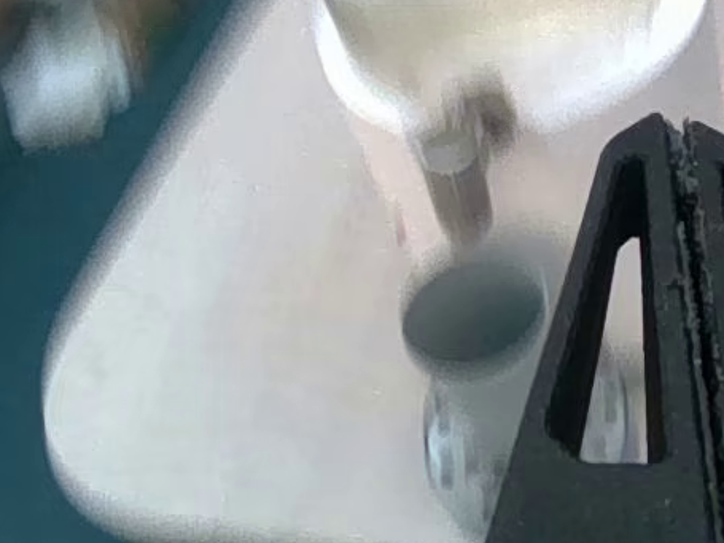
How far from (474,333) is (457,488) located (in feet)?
0.401

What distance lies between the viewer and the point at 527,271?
0.504m

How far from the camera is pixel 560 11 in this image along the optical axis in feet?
1.431

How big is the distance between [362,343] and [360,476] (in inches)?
3.94

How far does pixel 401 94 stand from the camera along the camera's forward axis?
48.1 centimetres

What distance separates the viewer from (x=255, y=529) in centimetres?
66.3

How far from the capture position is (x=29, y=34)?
5.280 ft

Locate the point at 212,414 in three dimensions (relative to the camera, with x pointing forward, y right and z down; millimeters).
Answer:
(733, -96, 95)

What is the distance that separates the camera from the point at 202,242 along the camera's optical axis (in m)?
0.840

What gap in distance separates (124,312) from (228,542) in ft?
0.742

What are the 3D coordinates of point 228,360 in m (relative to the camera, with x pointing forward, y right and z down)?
(0.756, -0.089, 0.061)

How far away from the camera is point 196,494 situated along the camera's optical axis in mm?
698

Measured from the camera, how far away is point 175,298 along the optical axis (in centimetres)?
81.3

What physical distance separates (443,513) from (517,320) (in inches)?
6.69

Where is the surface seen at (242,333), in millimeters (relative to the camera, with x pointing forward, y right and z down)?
(768, -81, 43)

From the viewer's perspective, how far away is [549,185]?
0.499 metres

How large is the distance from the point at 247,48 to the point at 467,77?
0.553 meters
